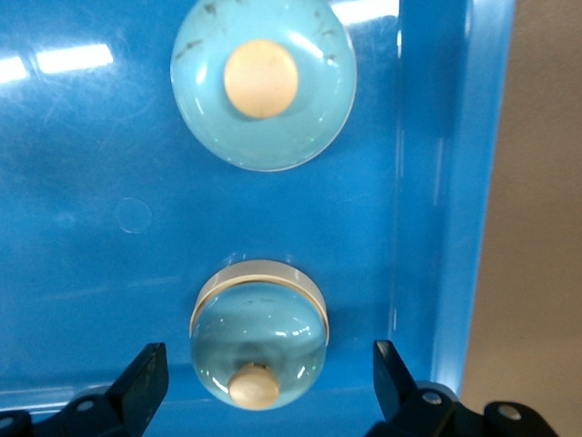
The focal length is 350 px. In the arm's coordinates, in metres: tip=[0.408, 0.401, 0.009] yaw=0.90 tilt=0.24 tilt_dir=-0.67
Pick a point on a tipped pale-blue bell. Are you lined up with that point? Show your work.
Tipped pale-blue bell: pixel (258, 336)
Where the gripper would land: (270, 348)
Offset right in the picture ~ -0.003 m
Offset up in the picture ~ 0.025 m
Picture right, in the arm's axes = (cos(yaw), sin(yaw)) = (cos(0.90), sin(0.90)) = (0.622, 0.783)
Picture up, in the arm's axes = (-sin(yaw), cos(yaw)) = (-0.783, 0.622)
Move = offset right * picture right + offset up * picture up = -0.003 * (0.622, 0.783) + 0.025 * (-0.783, 0.622) = (-0.021, 0.013) m
Goal = tip + move = (0.408, 0.401) + (-0.021, 0.013) = (0.387, 0.414) m
Length of the move = sqrt((-0.021)**2 + 0.013**2) = 0.025 m
Lined up (within 0.02 m)? 0.025 >= 0.02, so no
